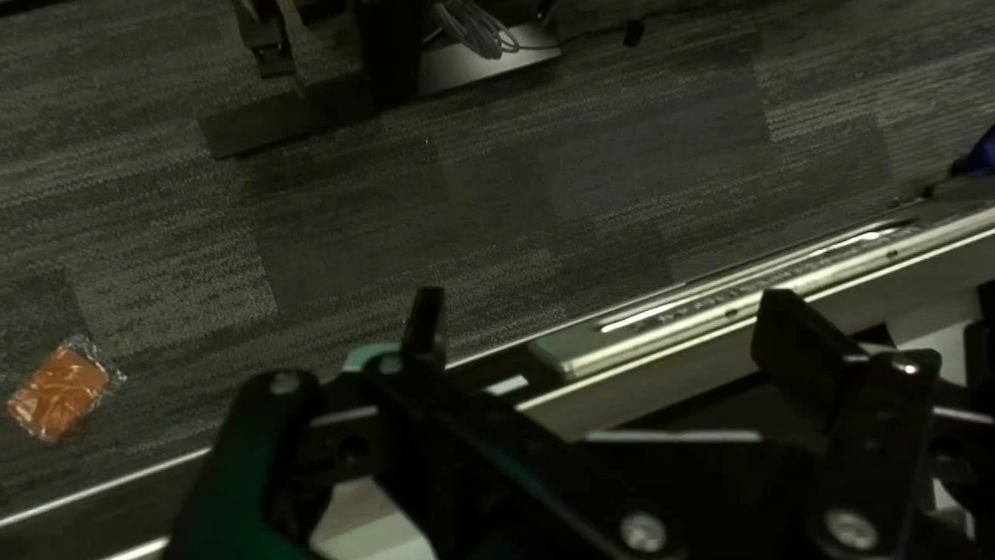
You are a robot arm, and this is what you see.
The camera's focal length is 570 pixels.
- The length of the orange packet is what?
Options: 0.053 m | 0.081 m | 0.124 m | 0.191 m
- 0.191 m
- The orange packet — how wide is it in reality?
Options: 0.256 m | 0.059 m | 0.123 m
- 0.123 m
- Distance of the orange packet from the lens?
Options: 1.706 m | 1.062 m | 0.662 m
- 1.062 m
